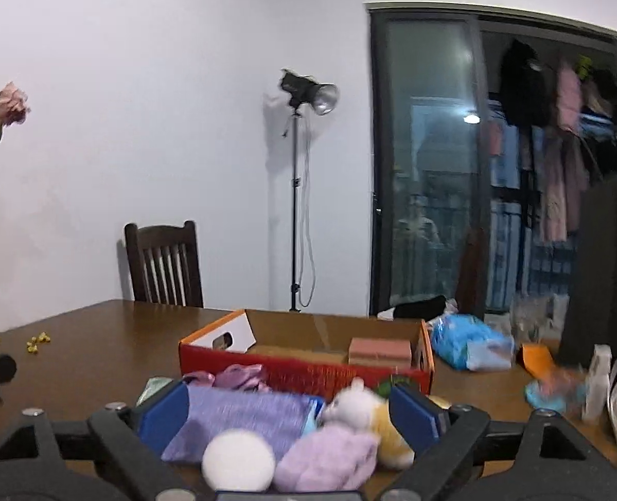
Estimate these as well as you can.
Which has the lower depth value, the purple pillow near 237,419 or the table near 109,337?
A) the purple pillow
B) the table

A

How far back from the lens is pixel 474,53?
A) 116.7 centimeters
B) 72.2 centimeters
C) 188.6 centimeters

C

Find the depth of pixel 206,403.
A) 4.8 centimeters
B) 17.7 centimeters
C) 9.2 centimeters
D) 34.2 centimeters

D

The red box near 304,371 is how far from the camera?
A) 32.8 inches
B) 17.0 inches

B

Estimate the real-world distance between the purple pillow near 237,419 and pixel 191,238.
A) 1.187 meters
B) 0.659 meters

A

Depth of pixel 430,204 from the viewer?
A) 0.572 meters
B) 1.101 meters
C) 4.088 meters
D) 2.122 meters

D

